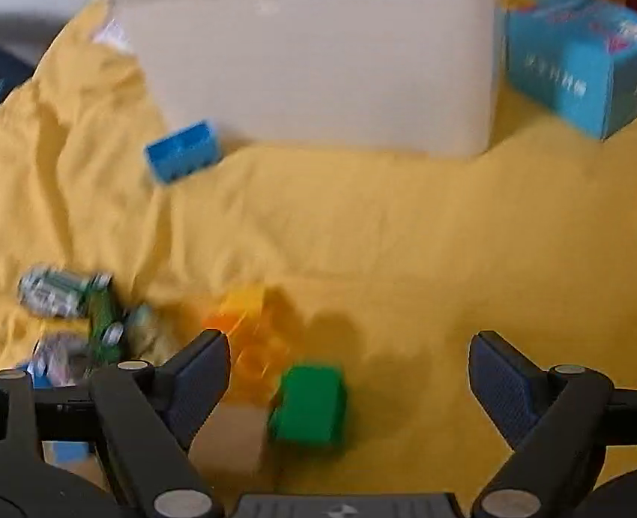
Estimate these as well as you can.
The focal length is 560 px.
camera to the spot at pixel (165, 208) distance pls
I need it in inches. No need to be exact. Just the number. 13
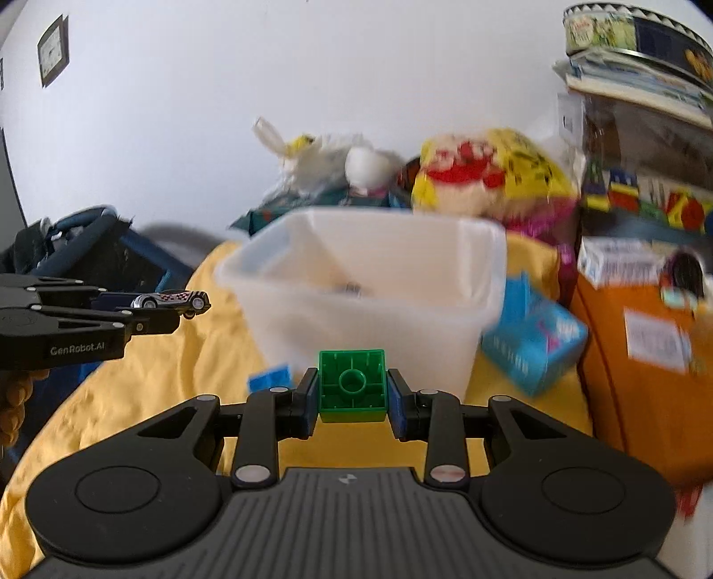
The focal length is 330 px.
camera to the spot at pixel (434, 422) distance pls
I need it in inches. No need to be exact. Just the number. 3
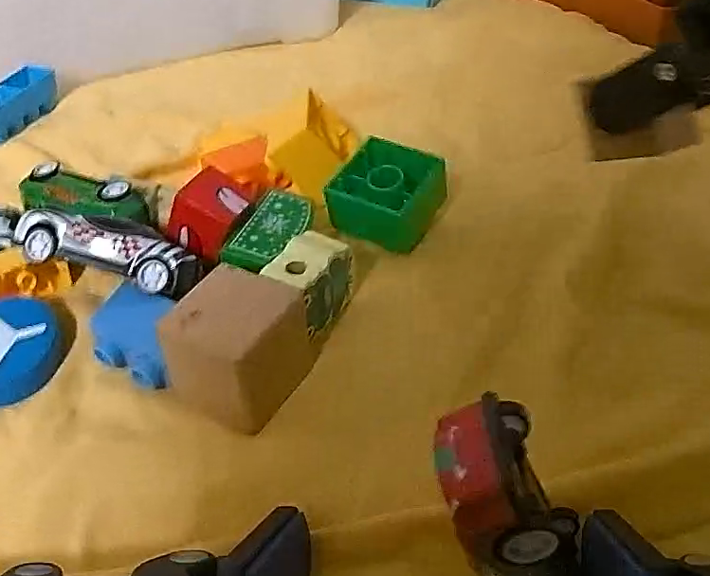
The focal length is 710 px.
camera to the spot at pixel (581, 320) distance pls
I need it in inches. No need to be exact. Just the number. 8
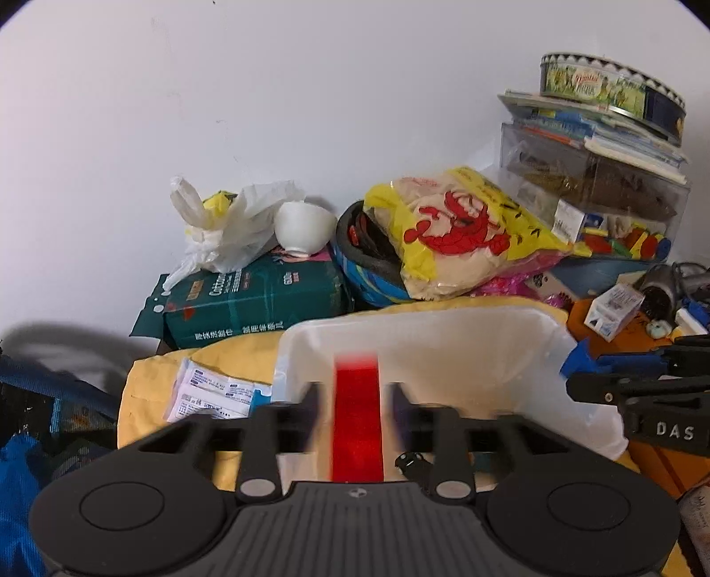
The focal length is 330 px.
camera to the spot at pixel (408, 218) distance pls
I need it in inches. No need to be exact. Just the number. 16
